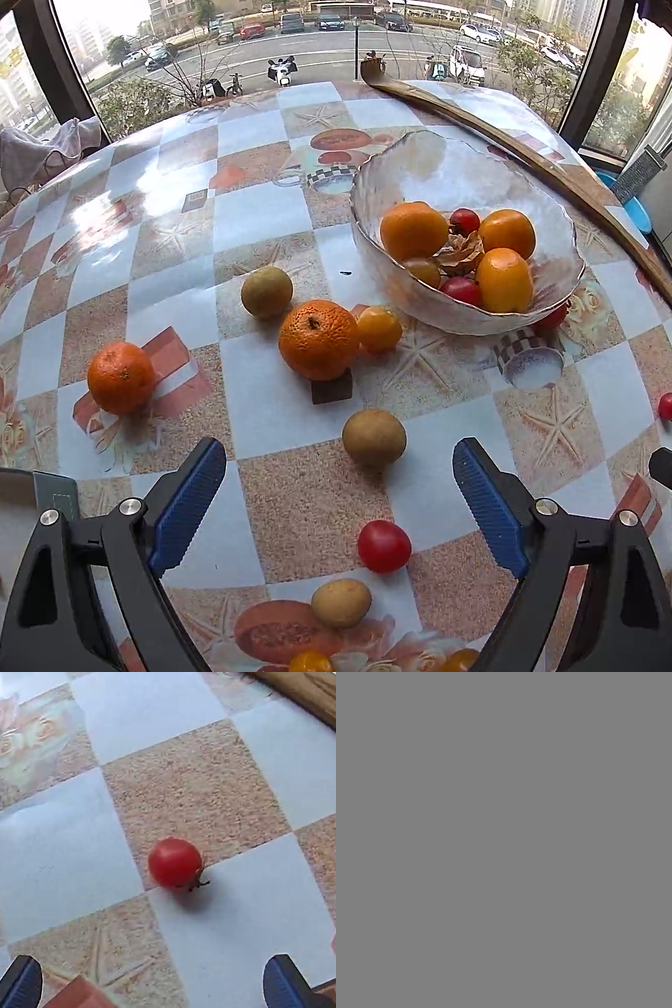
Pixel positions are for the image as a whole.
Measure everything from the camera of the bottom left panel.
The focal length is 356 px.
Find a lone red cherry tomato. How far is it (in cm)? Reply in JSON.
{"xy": [175, 863], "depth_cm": 12.8}
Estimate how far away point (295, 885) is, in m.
0.135
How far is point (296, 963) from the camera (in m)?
0.128
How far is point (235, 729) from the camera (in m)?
0.155
